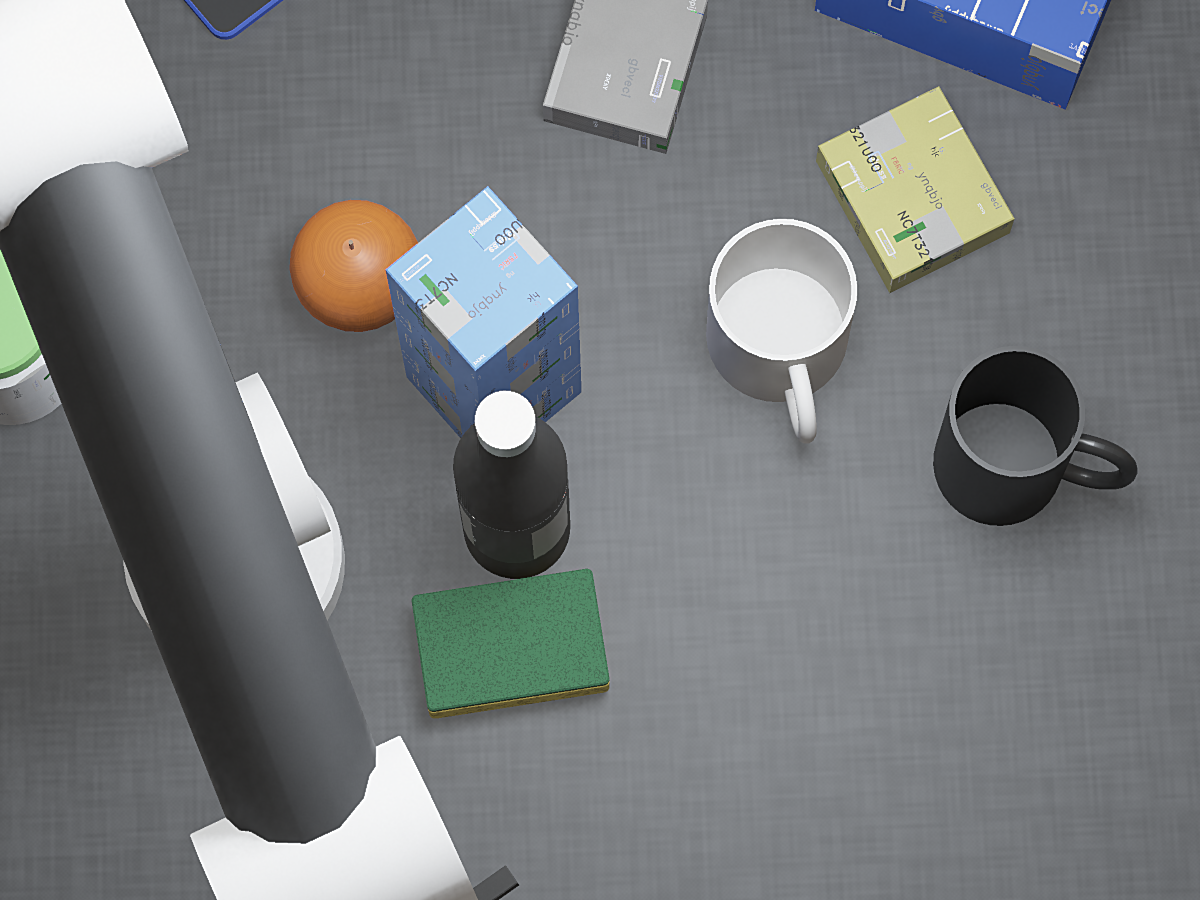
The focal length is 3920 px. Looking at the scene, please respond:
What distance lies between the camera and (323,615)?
1670 mm

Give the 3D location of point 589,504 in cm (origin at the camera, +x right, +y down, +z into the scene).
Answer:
(-0.6, 3.1, 219.5)

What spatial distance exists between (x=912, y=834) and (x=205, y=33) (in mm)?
614

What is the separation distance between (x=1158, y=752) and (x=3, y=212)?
827mm

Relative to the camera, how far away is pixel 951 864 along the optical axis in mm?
2143

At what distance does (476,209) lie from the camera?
2.021m

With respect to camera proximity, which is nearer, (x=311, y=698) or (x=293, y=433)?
(x=311, y=698)

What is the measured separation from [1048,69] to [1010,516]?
10.01 inches

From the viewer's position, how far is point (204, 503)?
1.623 m

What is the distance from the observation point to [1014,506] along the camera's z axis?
2147mm

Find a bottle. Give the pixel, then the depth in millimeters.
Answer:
(512, 488), 2025 millimeters

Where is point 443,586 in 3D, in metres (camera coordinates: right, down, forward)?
(-0.087, 0.076, 2.183)

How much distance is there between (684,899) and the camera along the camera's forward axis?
84.20 inches

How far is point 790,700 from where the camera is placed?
7.107 feet

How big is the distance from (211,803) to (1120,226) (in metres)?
0.608

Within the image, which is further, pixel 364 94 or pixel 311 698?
pixel 364 94

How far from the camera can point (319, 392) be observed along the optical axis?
87.08 inches

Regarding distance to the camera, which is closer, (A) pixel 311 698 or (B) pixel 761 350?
(A) pixel 311 698
